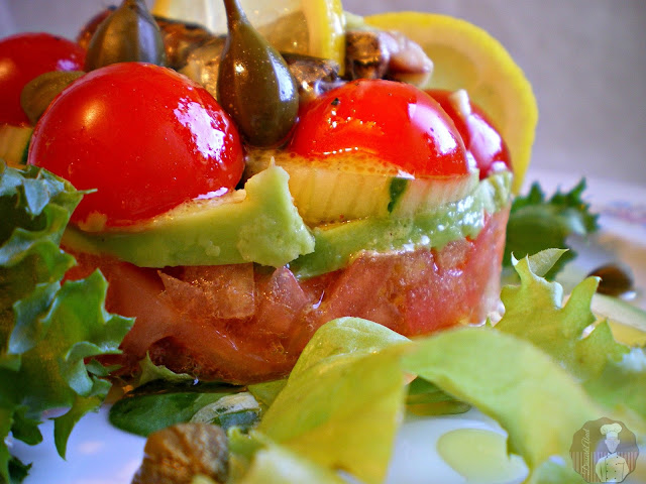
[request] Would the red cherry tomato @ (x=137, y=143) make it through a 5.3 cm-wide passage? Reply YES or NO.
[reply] YES
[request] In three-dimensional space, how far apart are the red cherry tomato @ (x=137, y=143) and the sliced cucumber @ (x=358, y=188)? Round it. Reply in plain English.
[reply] It comes to 3 cm.
